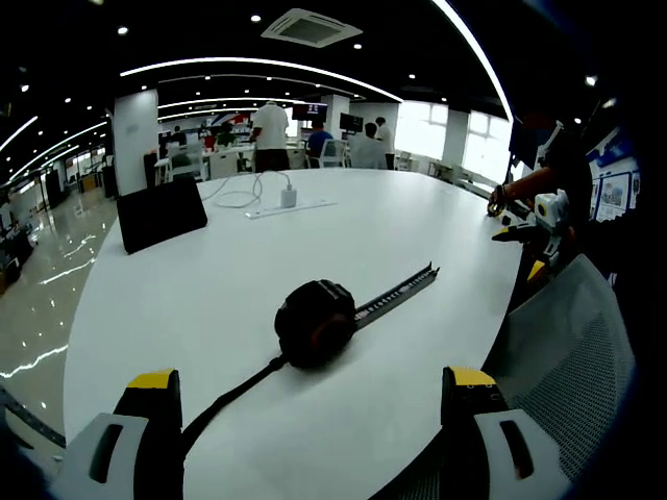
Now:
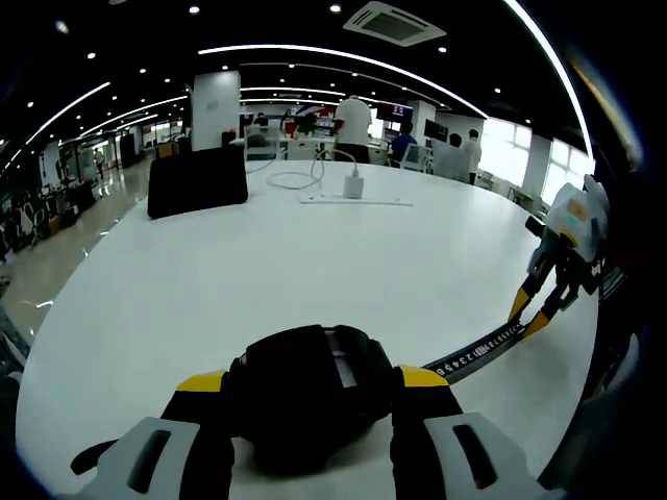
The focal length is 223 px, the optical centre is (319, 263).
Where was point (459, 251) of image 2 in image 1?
[379, 232]
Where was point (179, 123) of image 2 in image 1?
[100, 151]
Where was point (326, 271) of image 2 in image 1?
[289, 264]
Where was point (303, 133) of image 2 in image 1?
[223, 145]
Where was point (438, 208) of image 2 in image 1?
[359, 201]
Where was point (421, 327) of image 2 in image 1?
[361, 285]
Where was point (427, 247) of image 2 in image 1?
[354, 234]
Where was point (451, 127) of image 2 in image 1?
[366, 116]
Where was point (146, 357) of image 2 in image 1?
[192, 350]
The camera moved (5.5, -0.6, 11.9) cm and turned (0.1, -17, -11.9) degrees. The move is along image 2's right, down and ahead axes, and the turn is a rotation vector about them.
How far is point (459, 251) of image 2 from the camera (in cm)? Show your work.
In image 1: (379, 232)
Lens distortion: too large to triangulate
Estimated depth ≈ 34.8 cm
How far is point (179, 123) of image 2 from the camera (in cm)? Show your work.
In image 1: (100, 151)
Lens distortion: too large to triangulate
Estimated depth ≈ 414.0 cm
